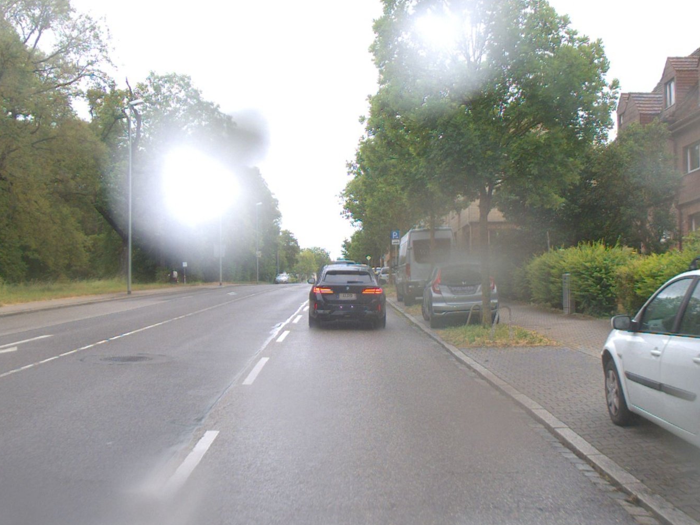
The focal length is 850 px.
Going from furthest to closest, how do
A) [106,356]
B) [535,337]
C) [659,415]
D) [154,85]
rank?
[154,85], [535,337], [106,356], [659,415]

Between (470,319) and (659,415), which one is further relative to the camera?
(470,319)

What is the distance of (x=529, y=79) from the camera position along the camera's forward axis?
1666cm

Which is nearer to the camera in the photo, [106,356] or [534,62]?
[106,356]

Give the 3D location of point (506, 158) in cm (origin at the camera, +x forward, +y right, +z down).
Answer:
(1712, 316, -202)

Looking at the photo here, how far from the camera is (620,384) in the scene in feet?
26.4

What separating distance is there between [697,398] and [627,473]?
800 mm

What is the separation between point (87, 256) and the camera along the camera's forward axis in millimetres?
46979

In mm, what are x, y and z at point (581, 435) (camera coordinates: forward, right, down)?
(7648, 2099, 1494)

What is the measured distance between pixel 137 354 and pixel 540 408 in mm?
7538

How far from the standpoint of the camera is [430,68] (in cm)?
1975

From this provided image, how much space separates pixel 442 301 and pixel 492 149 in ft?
14.2

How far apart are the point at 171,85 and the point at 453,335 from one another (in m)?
65.5

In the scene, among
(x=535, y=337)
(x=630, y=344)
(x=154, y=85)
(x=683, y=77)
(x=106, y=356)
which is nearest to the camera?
(x=630, y=344)

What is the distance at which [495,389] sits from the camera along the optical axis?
10.6m

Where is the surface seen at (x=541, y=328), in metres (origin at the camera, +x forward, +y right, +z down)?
(18.25, 4.13, 1.35)

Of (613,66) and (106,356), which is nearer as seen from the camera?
(106,356)

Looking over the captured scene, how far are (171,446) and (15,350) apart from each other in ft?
29.7

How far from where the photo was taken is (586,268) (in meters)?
20.7

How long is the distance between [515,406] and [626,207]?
19192 millimetres

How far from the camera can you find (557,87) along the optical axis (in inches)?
647

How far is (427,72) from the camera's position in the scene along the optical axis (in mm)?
18607

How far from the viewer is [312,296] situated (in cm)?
1971
